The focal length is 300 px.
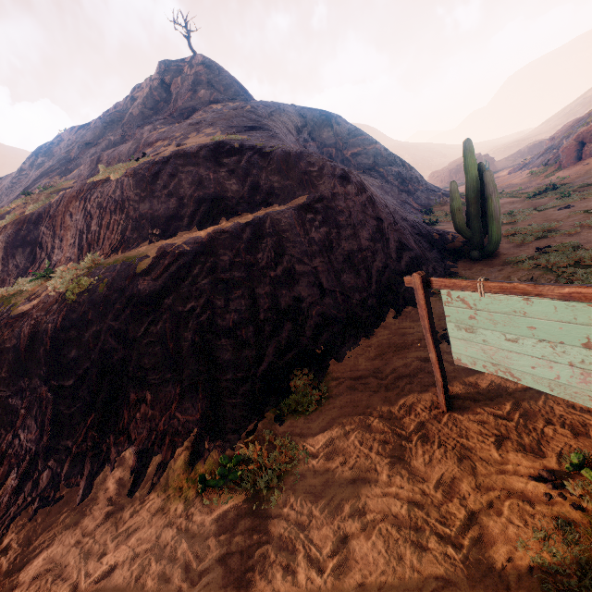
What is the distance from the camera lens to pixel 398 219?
10664 millimetres

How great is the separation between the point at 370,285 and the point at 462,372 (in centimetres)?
381

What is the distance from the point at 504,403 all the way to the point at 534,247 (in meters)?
8.87

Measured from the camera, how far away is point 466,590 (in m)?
2.63

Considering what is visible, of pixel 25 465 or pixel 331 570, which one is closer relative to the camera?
pixel 331 570

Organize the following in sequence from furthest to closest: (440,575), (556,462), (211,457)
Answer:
(211,457) → (556,462) → (440,575)

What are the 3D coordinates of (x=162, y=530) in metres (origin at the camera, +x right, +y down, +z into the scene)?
(-1.74, 3.05, 3.85)

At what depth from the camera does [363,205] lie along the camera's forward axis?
31.6 feet

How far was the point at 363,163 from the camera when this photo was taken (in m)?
26.1

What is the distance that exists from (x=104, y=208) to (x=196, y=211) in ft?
10.6

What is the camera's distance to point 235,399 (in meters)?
5.43

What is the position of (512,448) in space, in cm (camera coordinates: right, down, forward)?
(274, 192, 374)

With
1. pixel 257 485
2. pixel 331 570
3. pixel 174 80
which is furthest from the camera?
pixel 174 80

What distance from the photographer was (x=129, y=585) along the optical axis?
3311 millimetres

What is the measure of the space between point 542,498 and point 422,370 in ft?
8.45

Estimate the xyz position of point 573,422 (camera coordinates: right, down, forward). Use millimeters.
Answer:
(3606, 1638, 3840)

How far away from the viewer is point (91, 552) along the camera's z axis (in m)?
3.87

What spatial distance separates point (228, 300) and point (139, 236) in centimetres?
457

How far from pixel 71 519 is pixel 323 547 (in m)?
3.86

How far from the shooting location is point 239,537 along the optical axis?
359cm

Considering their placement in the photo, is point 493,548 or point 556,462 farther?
point 556,462

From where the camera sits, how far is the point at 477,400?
15.3ft
